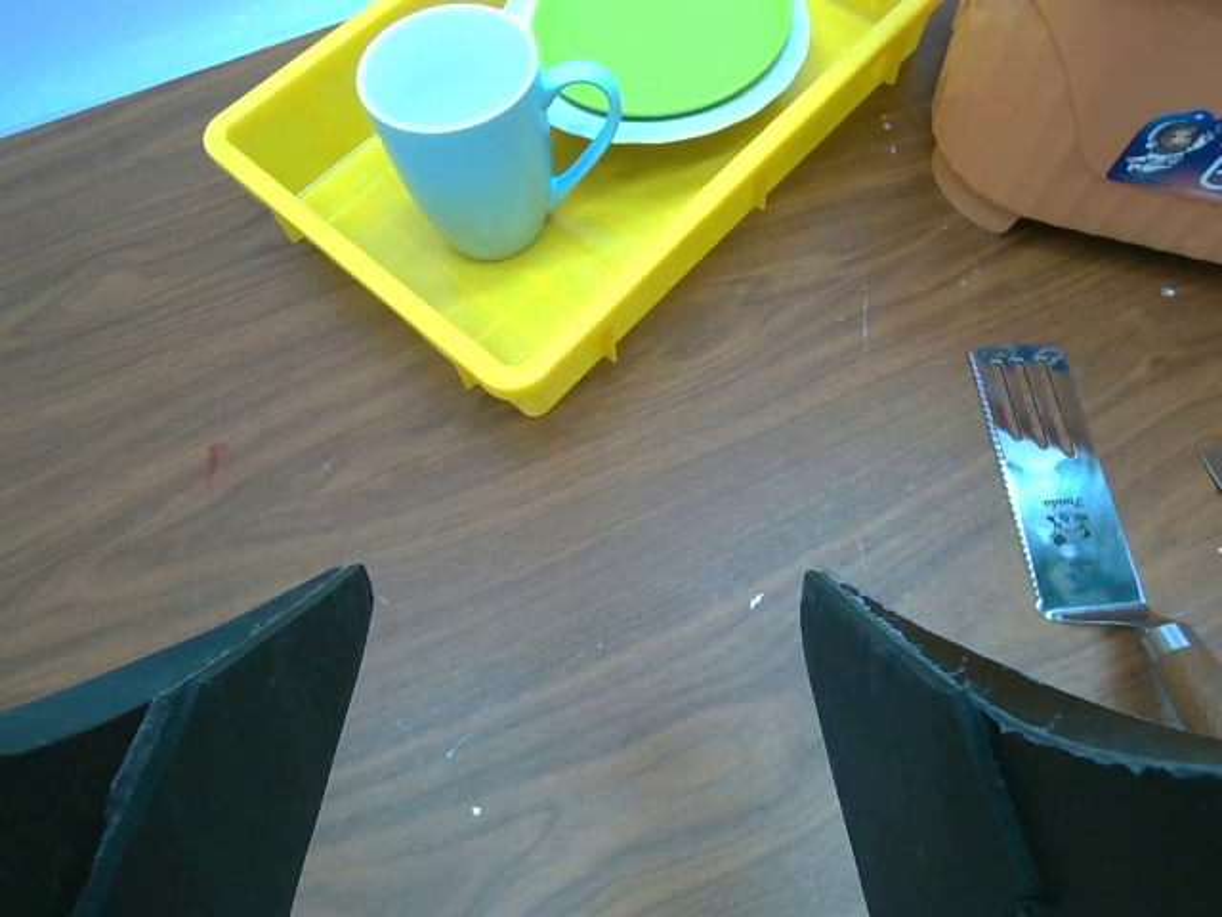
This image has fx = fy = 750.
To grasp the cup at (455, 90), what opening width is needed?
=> Around 11.4 centimetres.
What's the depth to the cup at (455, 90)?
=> Around 35.4 centimetres.
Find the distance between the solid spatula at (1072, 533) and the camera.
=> Around 33.9 centimetres.
